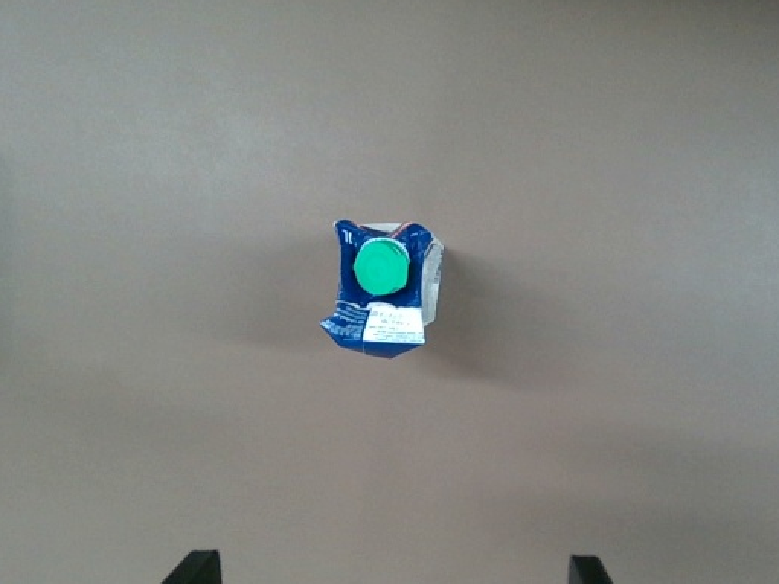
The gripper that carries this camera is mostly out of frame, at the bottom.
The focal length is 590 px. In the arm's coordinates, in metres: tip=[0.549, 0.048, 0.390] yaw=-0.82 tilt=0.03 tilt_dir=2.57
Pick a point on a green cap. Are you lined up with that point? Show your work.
Green cap: pixel (383, 256)
Going straight down, the gripper lands at: (436, 367)
Offset right in the image ~ -0.024 m
Offset up in the image ~ 0.094 m
Image right, in the arm's axes = (cos(yaw), sin(yaw)) = (cos(-0.82), sin(-0.82)) = (0.682, -0.731)
Image up, in the arm's axes = (-sin(yaw), cos(yaw)) = (0.731, 0.682)
Move = offset right * image right + offset up * image up = -0.024 * (0.682, -0.731) + 0.094 * (0.731, 0.682) = (0.052, 0.082) m
Target = tip + move = (0.549, 0.048) + (0.052, 0.082) = (0.601, 0.130) m
Distance to move = sqrt(0.052**2 + 0.082**2) = 0.097 m
Lined up (within 0.02 m)? 0.097 >= 0.02, so no
